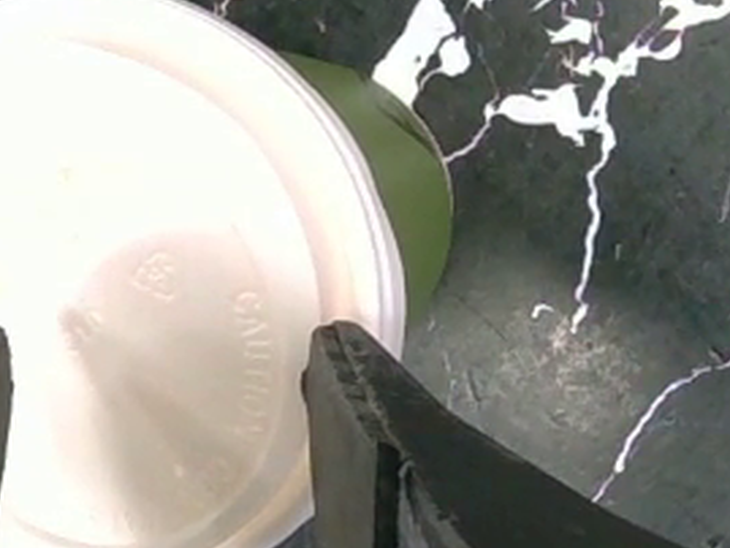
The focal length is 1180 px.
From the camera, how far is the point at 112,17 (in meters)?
0.154

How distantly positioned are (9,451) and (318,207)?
0.186 feet

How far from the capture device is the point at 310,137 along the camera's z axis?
15.1 cm

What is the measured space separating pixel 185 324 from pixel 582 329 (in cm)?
12.9

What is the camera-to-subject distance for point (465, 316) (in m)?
0.269

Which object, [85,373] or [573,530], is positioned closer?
[573,530]

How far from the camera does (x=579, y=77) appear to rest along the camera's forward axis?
0.252 meters

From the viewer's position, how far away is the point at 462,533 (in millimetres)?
82

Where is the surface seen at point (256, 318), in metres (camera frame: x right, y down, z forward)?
(-0.014, 0.006, 0.151)

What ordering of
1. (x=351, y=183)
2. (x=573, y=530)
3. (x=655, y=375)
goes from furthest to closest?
(x=655, y=375) → (x=351, y=183) → (x=573, y=530)

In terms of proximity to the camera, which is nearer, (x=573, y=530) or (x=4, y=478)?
(x=573, y=530)

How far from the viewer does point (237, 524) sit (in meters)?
0.158

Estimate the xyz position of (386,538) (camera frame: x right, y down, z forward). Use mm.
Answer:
(1, 20, 93)

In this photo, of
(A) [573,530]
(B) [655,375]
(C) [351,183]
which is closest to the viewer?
(A) [573,530]

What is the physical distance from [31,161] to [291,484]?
0.055 m

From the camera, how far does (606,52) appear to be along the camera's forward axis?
0.250 meters

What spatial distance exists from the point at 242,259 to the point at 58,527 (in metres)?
0.048

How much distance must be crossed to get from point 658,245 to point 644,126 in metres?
0.025

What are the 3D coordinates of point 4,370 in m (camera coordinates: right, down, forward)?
(-0.047, 0.013, 0.149)

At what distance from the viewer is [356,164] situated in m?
0.152

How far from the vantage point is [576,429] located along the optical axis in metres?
0.267

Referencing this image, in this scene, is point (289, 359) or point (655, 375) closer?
point (289, 359)
